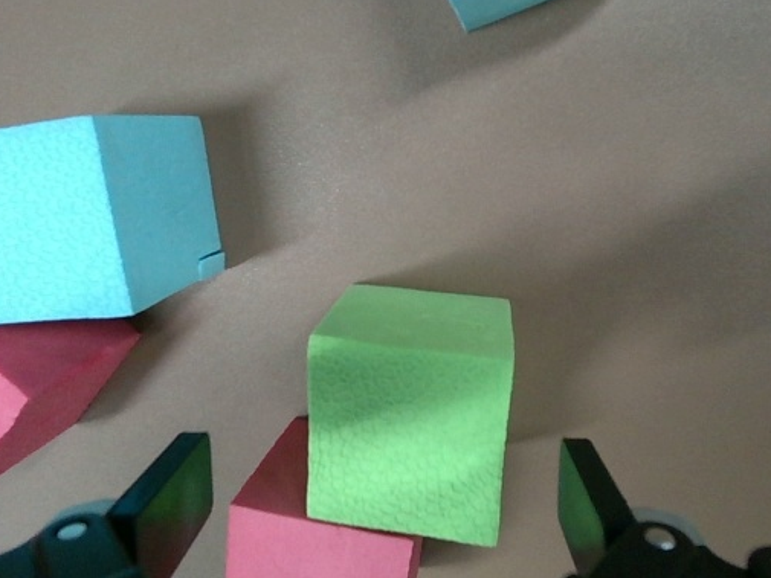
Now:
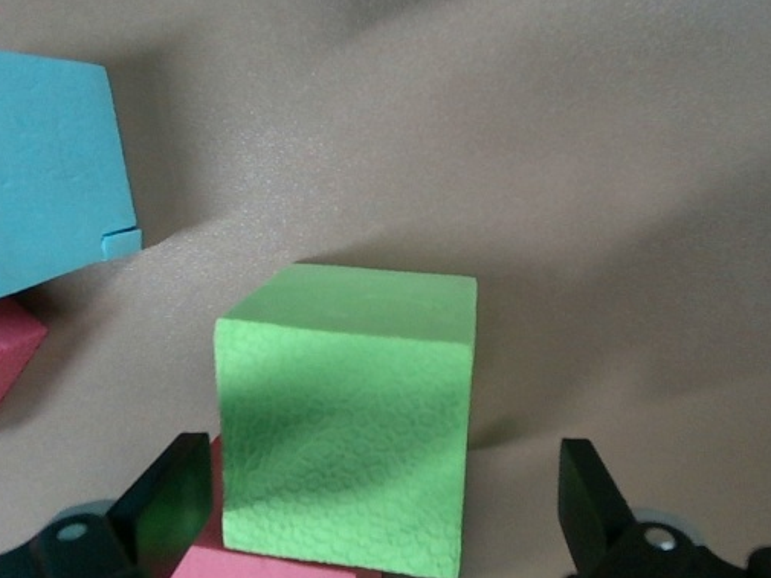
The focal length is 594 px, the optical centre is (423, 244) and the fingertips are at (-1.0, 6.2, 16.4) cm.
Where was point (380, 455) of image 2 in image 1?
[437, 446]
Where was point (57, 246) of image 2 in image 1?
[170, 270]
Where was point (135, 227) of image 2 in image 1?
[220, 251]
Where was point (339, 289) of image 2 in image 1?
[398, 308]
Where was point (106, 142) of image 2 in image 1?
[200, 181]
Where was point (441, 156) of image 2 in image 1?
[483, 197]
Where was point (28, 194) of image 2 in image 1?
[151, 229]
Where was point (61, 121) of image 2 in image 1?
[171, 166]
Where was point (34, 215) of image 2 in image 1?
[155, 246]
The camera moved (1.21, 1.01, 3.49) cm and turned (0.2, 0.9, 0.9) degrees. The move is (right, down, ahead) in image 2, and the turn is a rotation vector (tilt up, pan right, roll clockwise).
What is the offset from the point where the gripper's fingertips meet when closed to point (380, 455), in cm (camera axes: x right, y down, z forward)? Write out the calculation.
In image 1: (437, 446)
Lens distortion: small
Corrected for the turn = (437, 446) rotated by (-0.2, -0.9, -0.9) degrees = (431, 448)
Parallax in x = 431 - 380 = 51 px
Pixels from centre = 431 - 423 = 8 px
Depth = (focal length * move right - pixels from centre * move ahead) / parallax = (594 * 1.21 - 8 * 3.49) / 51 = (718.74 - 27.92) / 51 = 690.82 / 51 = 13.5 cm
Right of the camera = (x - centre x) * depth / focal length = (380 - 423) * 13.5 / 594 = -1.0 cm
Down from the camera = (y - centre y) * depth / focal length = (455 - 244) * 13.5 / 594 = 4.8 cm
Offset = (right, down, depth) - fingertips = (-1.0, 4.8, 13.5) - (-1.0, 6.2, 16.4) = (0.0, -1.4, -2.9) cm
Would closing now pinch that exact spot? maybe
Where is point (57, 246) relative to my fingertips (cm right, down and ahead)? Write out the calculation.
In image 1: (170, 270)
Lens distortion: small
Corrected for the turn = (170, 270) rotated by (-0.2, -0.9, -0.9) degrees = (159, 276)
Parallax in x = 159 - 57 = 102 px
Pixels from centre = 159 - 423 = -264 px
Depth = (focal length * move right - pixels from centre * move ahead) / parallax = (594 * 1.21 - (-264) * 3.49) / 102 = (718.74 - (-921.36)) / 102 = 1640.1 / 102 = 16.1 cm
Right of the camera = (x - centre x) * depth / focal length = (57 - 423) * 16.1 / 594 = -9.9 cm
Down from the camera = (y - centre y) * depth / focal length = (246 - 244) * 16.1 / 594 = 0.1 cm
Offset = (right, down, depth) - fingertips = (-9.9, 0.1, 16.1) - (-1.0, 6.2, 16.4) = (-8.9, -6.1, -0.3) cm
Would closing now pinch that exact spot? no
